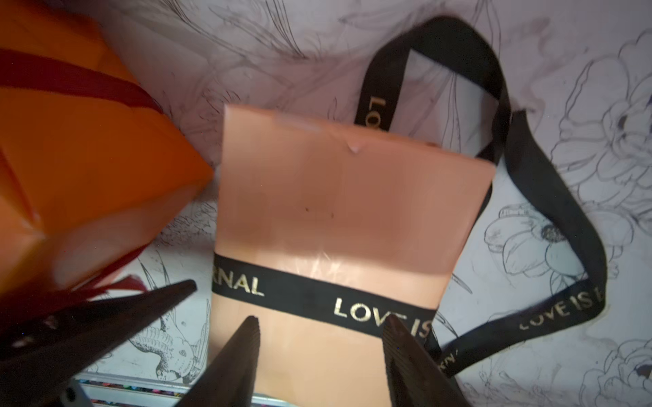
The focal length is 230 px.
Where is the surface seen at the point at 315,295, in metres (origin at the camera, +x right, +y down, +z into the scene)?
(-0.002, 0.051, 0.129)

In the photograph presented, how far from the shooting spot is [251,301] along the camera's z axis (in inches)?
5.28

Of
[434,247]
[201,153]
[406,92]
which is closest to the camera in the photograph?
[434,247]

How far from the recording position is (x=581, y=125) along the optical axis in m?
0.15

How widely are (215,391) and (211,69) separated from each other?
0.18 metres

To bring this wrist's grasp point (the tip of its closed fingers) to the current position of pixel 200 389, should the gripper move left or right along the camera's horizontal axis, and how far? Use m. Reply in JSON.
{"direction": "left", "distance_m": 0.032}

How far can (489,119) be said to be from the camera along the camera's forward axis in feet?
0.51

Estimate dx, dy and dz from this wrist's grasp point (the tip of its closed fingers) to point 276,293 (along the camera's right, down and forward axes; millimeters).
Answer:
(-26, 0, 36)

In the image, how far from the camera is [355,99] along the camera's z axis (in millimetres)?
161

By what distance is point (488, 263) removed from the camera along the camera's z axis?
0.18 metres

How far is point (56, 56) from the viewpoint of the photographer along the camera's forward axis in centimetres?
11.0

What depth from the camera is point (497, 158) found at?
0.15m

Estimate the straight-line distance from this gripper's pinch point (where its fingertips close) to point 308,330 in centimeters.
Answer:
4.6

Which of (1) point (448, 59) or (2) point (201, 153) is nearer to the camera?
(1) point (448, 59)

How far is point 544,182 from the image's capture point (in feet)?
0.53

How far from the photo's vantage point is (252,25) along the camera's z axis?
0.504 ft

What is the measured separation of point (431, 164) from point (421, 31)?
0.303 ft

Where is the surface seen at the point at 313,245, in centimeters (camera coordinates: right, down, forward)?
(-0.4, 2.3, 12.2)

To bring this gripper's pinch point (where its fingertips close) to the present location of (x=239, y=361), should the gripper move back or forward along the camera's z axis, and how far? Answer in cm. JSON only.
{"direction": "back", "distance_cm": 2.1}

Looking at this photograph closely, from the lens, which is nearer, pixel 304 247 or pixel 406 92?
pixel 304 247

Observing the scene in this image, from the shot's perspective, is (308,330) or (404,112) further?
(404,112)

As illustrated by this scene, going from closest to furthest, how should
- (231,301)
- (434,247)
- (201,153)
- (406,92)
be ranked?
(434,247), (231,301), (406,92), (201,153)

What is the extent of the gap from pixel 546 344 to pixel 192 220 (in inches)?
12.75

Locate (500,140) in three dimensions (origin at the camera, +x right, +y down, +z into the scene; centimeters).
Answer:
(11.6, -3.5, 14.6)

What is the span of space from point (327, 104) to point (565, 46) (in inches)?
5.88

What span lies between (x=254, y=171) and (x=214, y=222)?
0.346ft

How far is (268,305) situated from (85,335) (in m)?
0.08
